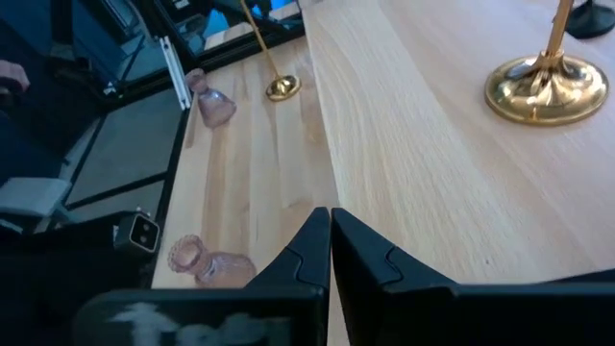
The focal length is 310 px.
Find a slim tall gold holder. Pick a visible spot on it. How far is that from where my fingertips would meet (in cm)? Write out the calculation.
Where the fingertips would meet: at (336, 223), depth: about 10.9 cm
Slim tall gold holder: at (548, 87), depth: about 19.1 cm
Forward = object depth - fingertip depth = 19.1 - 10.9 = 8.2 cm
Right of the fingertips: about 13.9 cm
Down from the fingertips: about -7.0 cm
Total distance = sqrt(forward^2 + right^2 + down^2) = sqrt(8.2^2 + 13.9^2 + (-7.0)^2) = 17.6 cm
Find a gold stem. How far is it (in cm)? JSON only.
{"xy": [255, 28], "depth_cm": 47.1}
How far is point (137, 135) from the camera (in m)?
2.334
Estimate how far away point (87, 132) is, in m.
2.653
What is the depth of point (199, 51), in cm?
74.1
